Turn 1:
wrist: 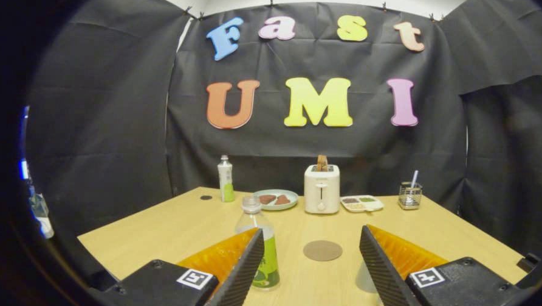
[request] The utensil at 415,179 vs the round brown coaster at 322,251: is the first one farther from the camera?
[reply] Yes
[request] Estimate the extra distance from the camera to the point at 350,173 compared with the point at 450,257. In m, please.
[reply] Roughly 0.661 m farther from the camera.
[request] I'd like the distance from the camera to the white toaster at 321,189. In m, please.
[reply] Its depth is about 0.606 m.
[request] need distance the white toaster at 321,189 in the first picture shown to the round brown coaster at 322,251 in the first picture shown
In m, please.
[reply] Best guess: 0.264 m.
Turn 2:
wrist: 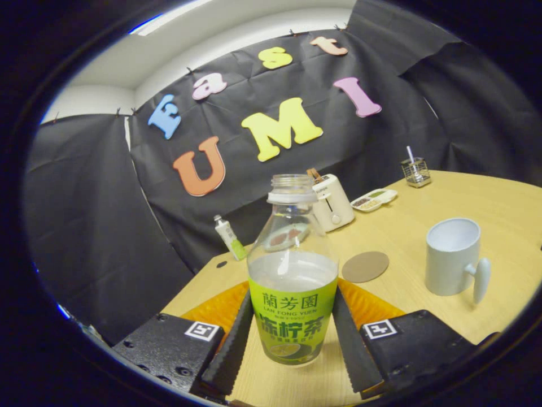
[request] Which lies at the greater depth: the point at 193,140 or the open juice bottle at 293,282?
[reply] The point at 193,140 sits farther back.
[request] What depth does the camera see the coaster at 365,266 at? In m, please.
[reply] Roughly 0.281 m from the viewpoint.
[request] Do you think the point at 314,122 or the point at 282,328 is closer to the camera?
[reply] the point at 282,328
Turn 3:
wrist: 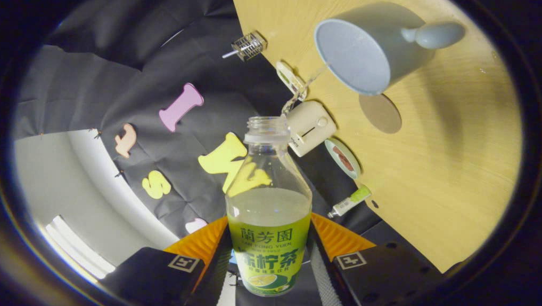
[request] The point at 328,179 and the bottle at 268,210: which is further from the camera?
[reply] the point at 328,179
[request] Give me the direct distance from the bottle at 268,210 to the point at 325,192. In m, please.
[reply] 0.819 m or so.
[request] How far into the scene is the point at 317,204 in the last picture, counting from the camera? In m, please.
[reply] The depth is 0.869 m.
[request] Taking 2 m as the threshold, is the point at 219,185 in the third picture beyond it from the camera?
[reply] No
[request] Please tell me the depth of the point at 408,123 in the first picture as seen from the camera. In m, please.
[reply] I'd say 0.808 m.
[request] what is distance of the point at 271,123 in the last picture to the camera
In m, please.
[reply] 0.109 m, roughly.
